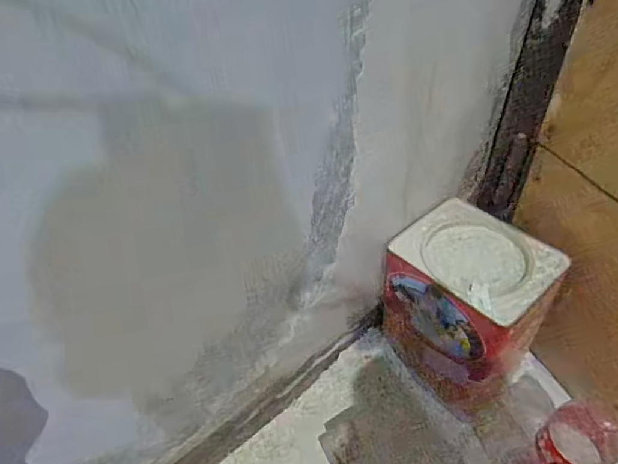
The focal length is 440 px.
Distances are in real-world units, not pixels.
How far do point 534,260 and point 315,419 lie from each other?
1.125 feet

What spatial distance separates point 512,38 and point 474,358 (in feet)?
1.152

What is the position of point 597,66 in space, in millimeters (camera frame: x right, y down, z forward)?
(264, -152, 402)

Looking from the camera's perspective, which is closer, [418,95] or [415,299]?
[418,95]

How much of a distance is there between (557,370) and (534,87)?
1.191ft

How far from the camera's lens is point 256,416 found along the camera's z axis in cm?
55.6

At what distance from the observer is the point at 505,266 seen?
49.5cm

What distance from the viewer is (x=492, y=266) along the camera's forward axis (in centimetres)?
49.8

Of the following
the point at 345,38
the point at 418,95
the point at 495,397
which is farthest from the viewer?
the point at 495,397

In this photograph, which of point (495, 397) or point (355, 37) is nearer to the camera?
point (355, 37)

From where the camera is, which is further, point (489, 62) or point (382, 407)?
point (382, 407)

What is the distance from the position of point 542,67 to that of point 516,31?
49mm

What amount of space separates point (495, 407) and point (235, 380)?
33.9cm

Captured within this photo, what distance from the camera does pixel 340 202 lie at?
0.426 metres

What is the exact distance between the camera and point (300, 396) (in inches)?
23.88

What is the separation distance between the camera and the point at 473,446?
546 millimetres

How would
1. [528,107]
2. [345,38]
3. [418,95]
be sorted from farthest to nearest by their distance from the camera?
[528,107]
[418,95]
[345,38]

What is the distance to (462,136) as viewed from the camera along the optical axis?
1.725 ft

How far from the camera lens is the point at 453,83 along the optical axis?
0.459 m

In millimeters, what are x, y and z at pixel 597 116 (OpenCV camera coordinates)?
(272, -108, 413)

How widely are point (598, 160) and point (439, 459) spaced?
15.33 inches

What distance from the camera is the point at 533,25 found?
1.525 feet

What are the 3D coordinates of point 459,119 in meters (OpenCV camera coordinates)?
(0.173, -0.129, 0.504)
